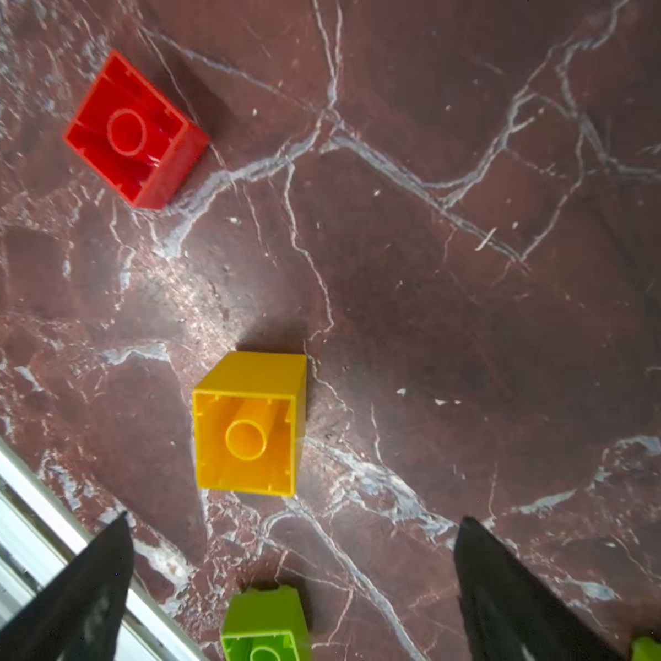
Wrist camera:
The along-axis distance from the fingertips to the red lego brick at (129, 131) works out to 0.072 m.
Laterally, the red lego brick at (129, 131) lies away from the gripper tips by 0.054 m to the left.
For pointing at the red lego brick at (129, 131), the required shift in the wrist image is up.
